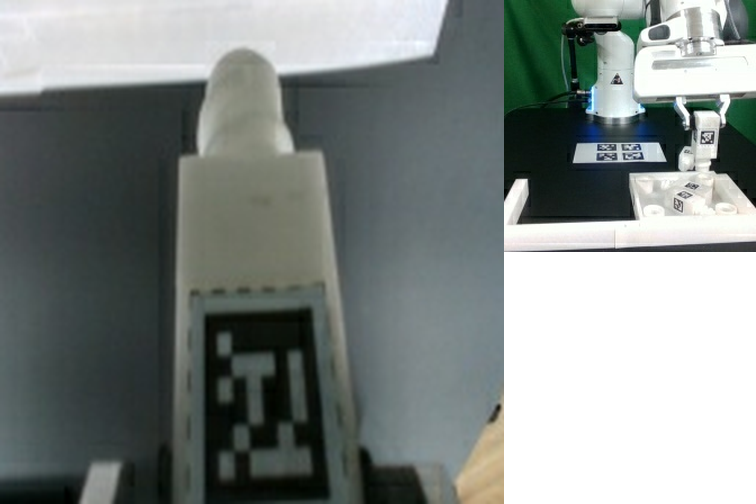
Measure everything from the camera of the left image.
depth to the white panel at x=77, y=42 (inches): 7.4
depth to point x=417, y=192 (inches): 11.4
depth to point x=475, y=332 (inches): 14.6
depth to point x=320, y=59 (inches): 8.0
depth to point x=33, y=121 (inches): 9.6
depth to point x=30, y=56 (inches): 7.5
